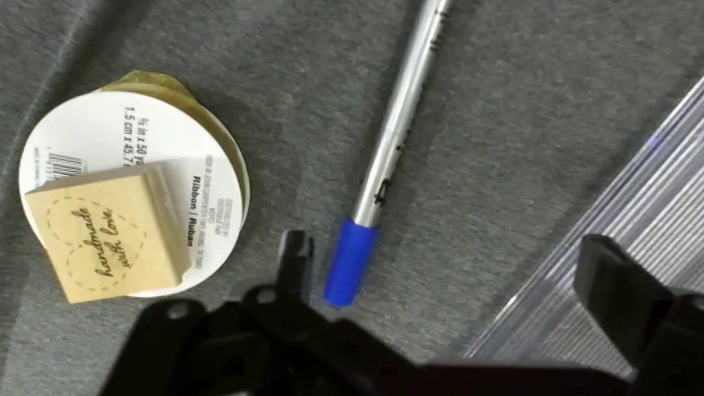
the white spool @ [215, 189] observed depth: 22 cm
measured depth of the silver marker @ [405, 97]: 22 cm
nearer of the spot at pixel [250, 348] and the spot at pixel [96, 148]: the spot at pixel [250, 348]
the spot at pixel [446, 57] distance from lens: 22 cm
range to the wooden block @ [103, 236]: 20 cm
